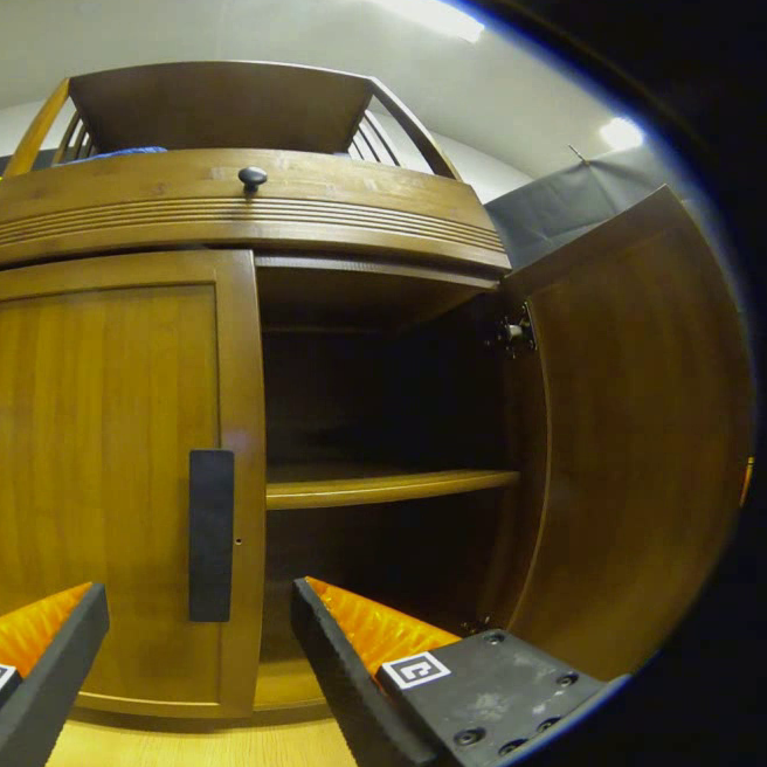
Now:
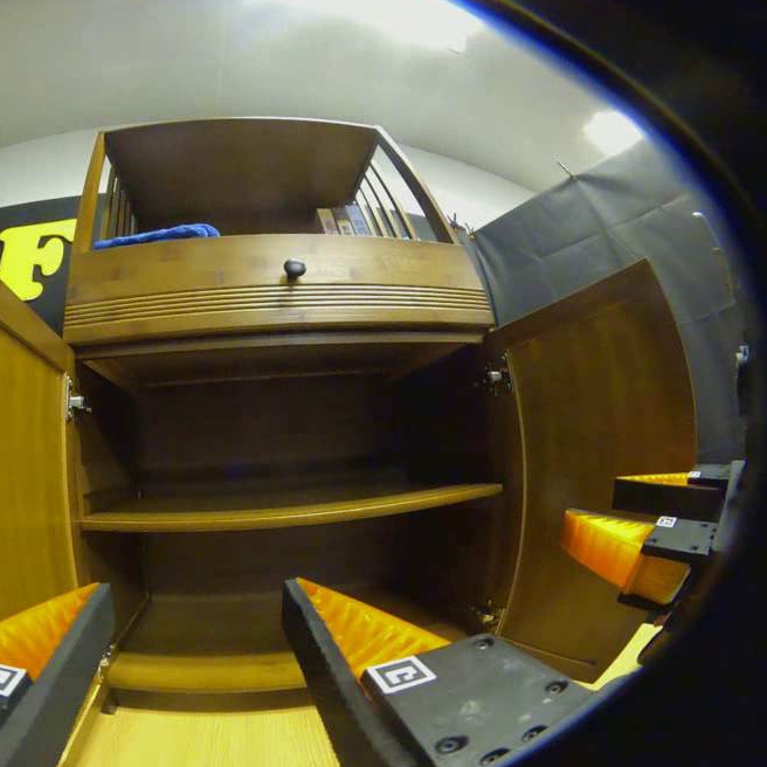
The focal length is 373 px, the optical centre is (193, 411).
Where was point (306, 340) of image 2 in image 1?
[268, 261]
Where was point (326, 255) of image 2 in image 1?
[299, 171]
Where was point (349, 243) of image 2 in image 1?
[328, 163]
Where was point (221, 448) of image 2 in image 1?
hidden
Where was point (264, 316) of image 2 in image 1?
[212, 229]
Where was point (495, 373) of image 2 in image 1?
[512, 327]
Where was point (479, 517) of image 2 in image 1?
[487, 516]
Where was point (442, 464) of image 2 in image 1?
[440, 445]
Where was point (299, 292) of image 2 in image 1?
[260, 205]
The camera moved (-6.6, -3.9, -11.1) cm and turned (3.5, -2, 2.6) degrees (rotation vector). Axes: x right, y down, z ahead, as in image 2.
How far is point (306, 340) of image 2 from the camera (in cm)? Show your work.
In image 1: (268, 261)
Lens distortion: too large to triangulate
Depth: about 42.4 cm
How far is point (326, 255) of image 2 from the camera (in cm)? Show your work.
In image 1: (299, 171)
Lens distortion: too large to triangulate
Depth: about 42.6 cm
